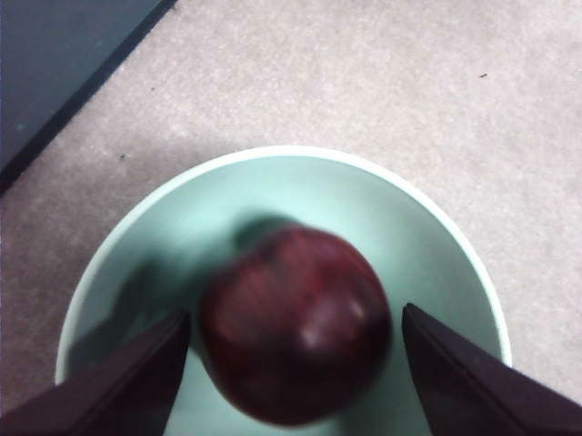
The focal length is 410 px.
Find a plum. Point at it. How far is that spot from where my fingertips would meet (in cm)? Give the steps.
Where the fingertips would meet: pixel (301, 317), depth ≈ 12.3 cm
Plum: pixel (296, 322), depth ≈ 10.3 cm
Ahead = object depth - fingertip depth = 10.3 - 12.3 = -2.0 cm
Right of the fingertips ≈ -0.1 cm
Down from the fingertips ≈ -0.4 cm
Total distance = √(ahead² + right² + down²) = √((-2.0)² + (-0.1)² + (-0.4)²) = 2.0 cm
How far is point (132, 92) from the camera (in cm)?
18.4
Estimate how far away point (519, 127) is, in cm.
21.0
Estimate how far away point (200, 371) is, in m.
0.151
